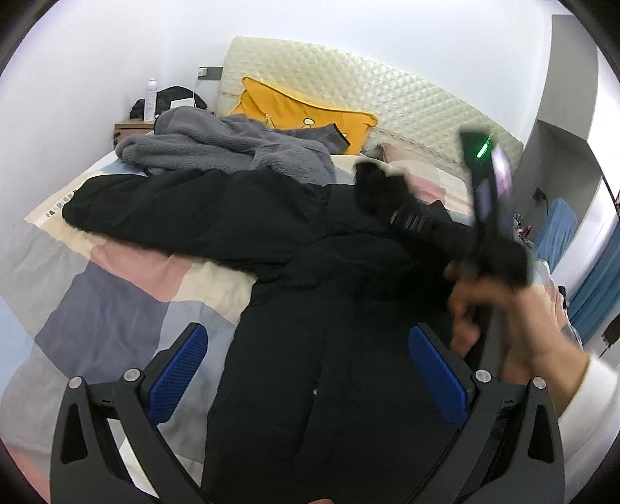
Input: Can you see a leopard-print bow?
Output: no
Input: Locate the black bag and estimate the distance from the camera (inches).
Output: (174, 97), 38.0 inches
Input: Give me the range from the camera to the spot at pixel (340, 318).
Output: 9.6 inches from the camera.
Input: Is a yellow pillow visible?
Output: yes
Input: Based on this photo, what's the distance between the white bottle at (150, 99) and the spot at pixel (399, 216)?
Output: Approximately 47.6 inches.
Input: Where in the image do you see the quilted cream headboard, and how far from the camera (in inches)?
Output: (367, 93), 36.2 inches
